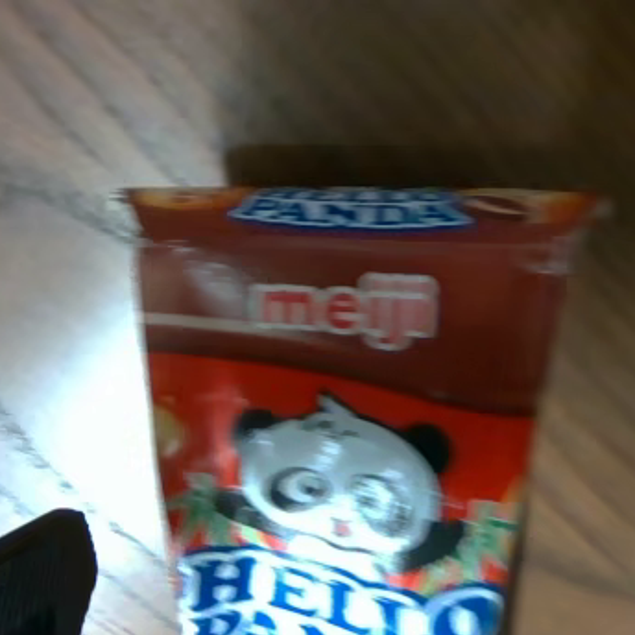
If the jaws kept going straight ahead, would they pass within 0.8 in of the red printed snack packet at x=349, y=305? Nope.
